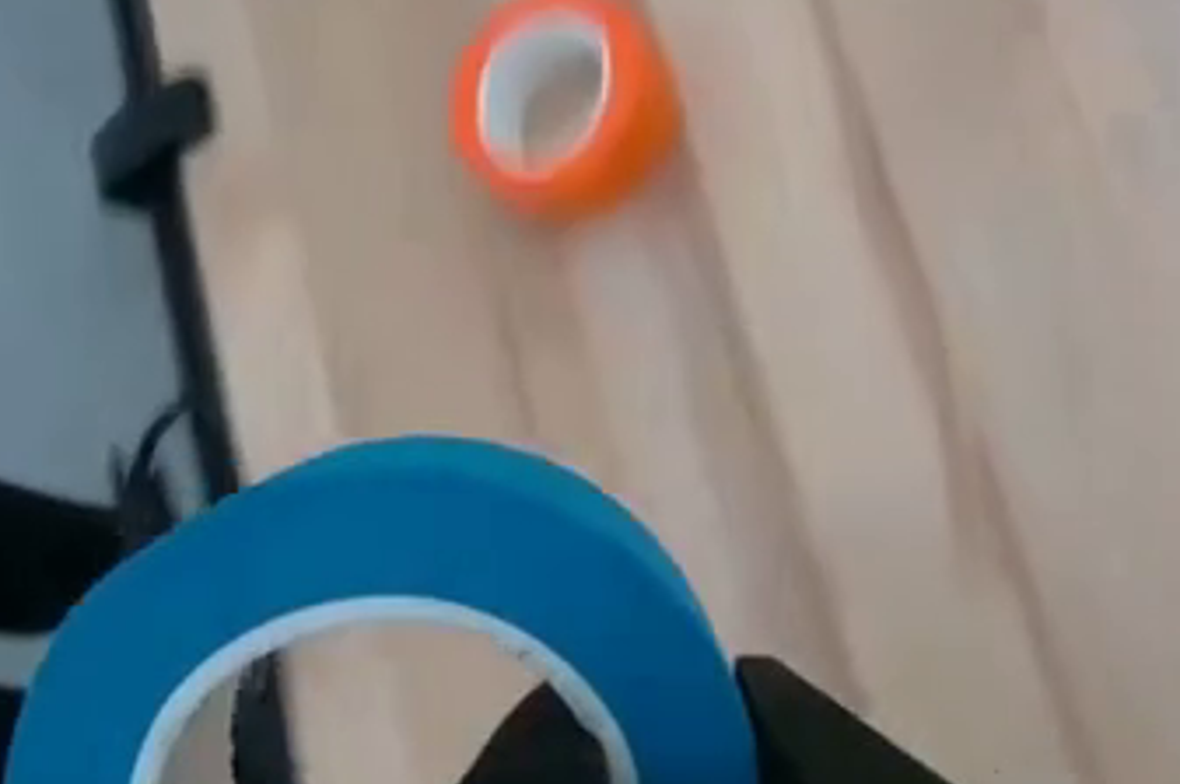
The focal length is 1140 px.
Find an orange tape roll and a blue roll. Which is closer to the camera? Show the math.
Orange tape roll: pixel (565, 50), depth ≈ 31.6 cm
Blue roll: pixel (449, 530), depth ≈ 8.9 cm
Compare the depths: 8.9 < 31.6
Answer: blue roll
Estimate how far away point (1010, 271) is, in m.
0.278
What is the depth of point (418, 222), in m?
0.364
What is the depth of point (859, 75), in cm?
29.9
